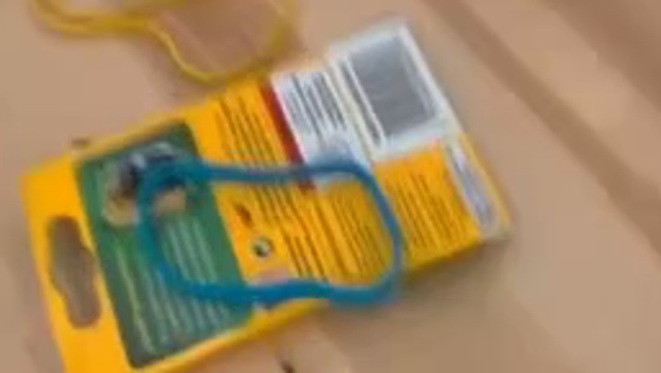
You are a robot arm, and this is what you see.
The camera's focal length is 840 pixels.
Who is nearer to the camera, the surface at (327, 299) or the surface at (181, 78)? the surface at (327, 299)
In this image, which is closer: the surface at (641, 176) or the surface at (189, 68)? the surface at (641, 176)
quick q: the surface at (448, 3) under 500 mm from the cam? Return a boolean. true
